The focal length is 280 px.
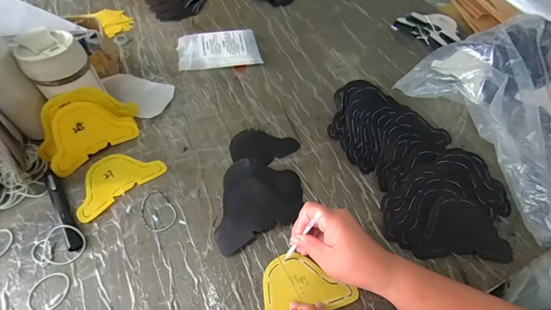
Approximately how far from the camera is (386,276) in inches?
11.79

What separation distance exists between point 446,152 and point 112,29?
0.740m

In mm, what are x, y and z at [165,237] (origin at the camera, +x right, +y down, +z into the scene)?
(-158, 118, 404)

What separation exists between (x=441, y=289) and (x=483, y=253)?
6.20 inches

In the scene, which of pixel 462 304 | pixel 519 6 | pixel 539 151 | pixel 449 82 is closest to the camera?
pixel 462 304

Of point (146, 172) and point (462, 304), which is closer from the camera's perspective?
point (462, 304)

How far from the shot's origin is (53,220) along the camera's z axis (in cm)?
40.9

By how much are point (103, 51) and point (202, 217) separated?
34.5cm

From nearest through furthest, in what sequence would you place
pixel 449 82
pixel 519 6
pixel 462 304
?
pixel 462 304 < pixel 449 82 < pixel 519 6

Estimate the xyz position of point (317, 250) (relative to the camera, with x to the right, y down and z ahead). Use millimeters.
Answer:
(48, 111, 329)

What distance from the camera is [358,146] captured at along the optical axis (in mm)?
486

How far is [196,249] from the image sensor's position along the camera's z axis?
39.7 centimetres

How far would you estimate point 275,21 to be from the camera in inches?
27.94

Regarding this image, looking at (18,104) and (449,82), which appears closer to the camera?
(18,104)

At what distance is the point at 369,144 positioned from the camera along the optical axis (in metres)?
0.488

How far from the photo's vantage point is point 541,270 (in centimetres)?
49.0

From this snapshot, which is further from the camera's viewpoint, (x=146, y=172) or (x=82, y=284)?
(x=146, y=172)

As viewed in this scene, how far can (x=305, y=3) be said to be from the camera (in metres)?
0.753

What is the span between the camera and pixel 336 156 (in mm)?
496

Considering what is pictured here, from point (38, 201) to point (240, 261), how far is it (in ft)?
1.048

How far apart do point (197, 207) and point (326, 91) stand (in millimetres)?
343

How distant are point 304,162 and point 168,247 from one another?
247 mm

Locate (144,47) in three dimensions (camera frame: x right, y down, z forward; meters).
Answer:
(-0.292, -0.240, 0.631)
